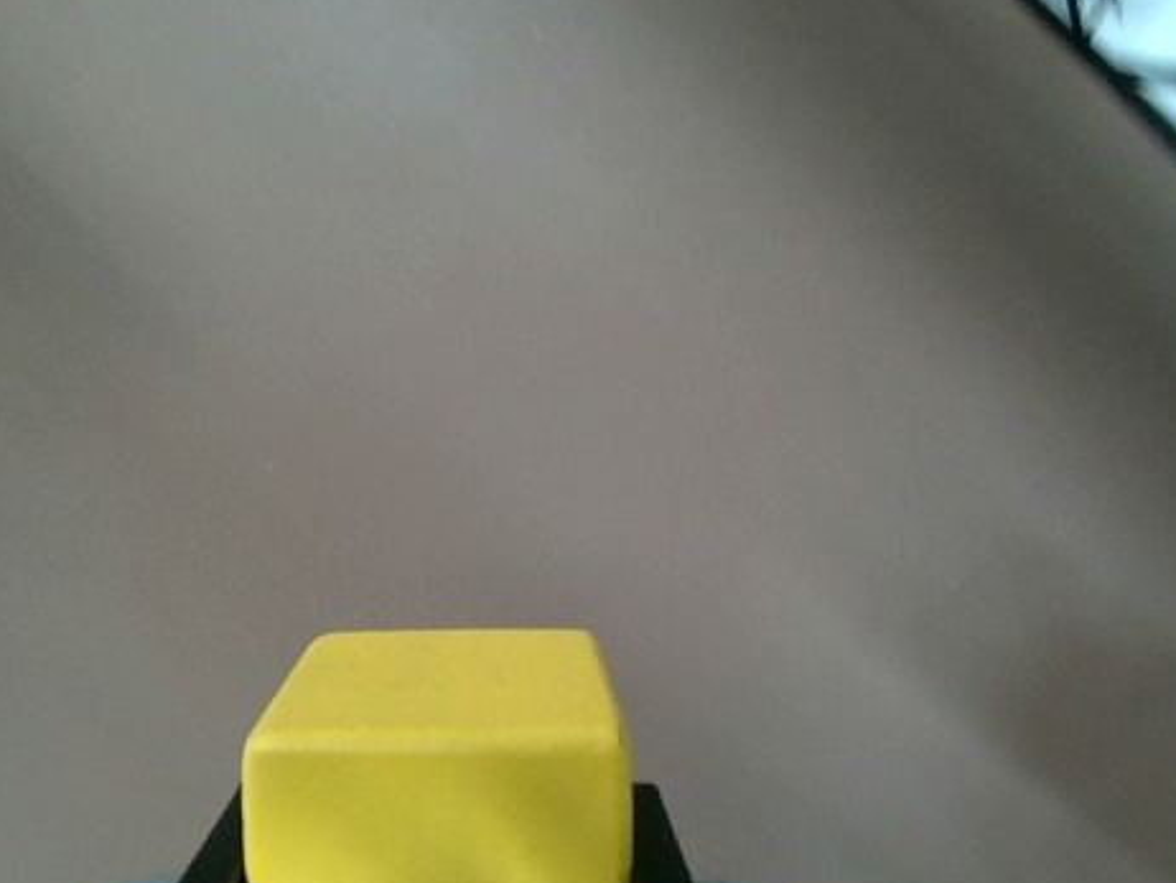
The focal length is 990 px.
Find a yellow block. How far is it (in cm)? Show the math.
Location: (434, 772)
Opposite edges: (245, 857), (630, 857)
Size in the image = 630 - 245 = 385 px
Real size ≈ 5.0 cm
Distance = focal length * real size / size in the image = 990 * 5.0 / 385 = 12.9 cm
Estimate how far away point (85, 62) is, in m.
0.494
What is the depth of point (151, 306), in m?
0.510
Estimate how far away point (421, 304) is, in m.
0.502
